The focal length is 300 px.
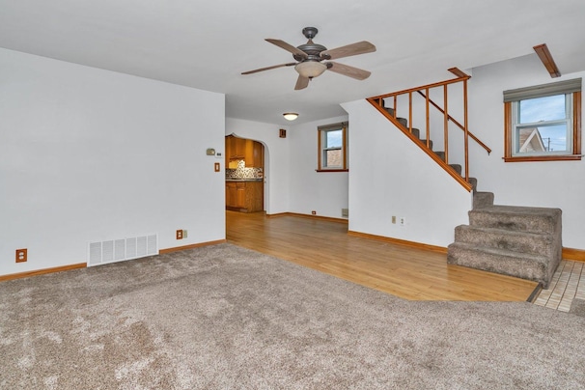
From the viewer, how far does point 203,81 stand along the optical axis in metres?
4.23

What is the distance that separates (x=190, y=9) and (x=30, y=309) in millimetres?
2773

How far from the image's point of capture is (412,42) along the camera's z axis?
2956 millimetres

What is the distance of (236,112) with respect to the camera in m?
6.37

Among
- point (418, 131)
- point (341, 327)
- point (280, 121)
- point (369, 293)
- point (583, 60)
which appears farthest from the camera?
point (280, 121)

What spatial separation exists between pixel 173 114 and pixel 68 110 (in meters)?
1.24

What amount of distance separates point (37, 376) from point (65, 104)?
3.05 m

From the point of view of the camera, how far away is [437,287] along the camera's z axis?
9.71 feet

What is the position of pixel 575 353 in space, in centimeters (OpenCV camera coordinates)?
(174, 98, 182)

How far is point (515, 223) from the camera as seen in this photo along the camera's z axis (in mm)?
3680

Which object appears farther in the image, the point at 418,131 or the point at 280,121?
the point at 280,121

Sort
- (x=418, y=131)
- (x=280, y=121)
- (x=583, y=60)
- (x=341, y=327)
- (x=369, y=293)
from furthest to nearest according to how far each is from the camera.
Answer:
(x=280, y=121)
(x=418, y=131)
(x=583, y=60)
(x=369, y=293)
(x=341, y=327)

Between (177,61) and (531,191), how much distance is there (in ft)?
16.5

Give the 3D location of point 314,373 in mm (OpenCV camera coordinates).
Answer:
(122, 989, 1677)

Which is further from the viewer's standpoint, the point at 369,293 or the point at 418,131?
the point at 418,131

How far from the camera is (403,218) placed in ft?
15.8

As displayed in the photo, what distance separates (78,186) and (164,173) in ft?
3.37

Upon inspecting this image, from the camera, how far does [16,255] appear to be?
333 cm

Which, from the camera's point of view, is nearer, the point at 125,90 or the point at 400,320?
the point at 400,320

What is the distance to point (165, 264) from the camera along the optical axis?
3799 millimetres

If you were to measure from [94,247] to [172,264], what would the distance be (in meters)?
0.99

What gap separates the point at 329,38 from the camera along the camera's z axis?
283 centimetres

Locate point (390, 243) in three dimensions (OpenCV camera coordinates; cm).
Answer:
(161, 80, 490)
